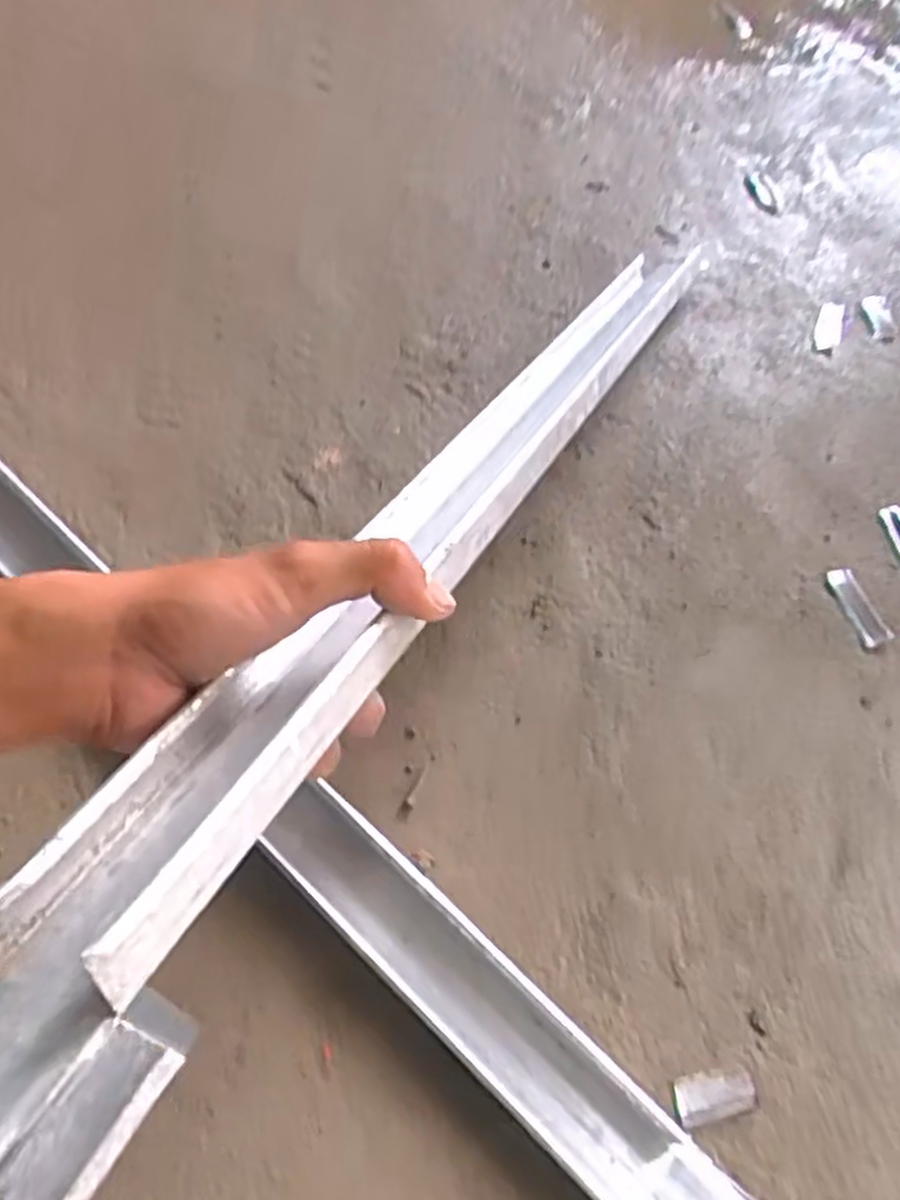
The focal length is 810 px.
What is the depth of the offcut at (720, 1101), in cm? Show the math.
Edge pixels: (673, 1107), (755, 1087)
Physical span ≈ 4.2 cm
Span in the image = √((755 - 673)² + (1107 - 1087)²) = 84 px
Depth = focal length × physical span / span in the image = 810 × 4.2 / 84 = 40.5 cm
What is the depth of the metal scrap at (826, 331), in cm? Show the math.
Edge pixels: (831, 302), (822, 353)
Physical span ≈ 4.1 cm
Span in the image = √((831 - 822)² + (353 - 302)²) = 52 px
Depth = focal length × physical span / span in the image = 810 × 4.1 / 52 = 63.9 cm
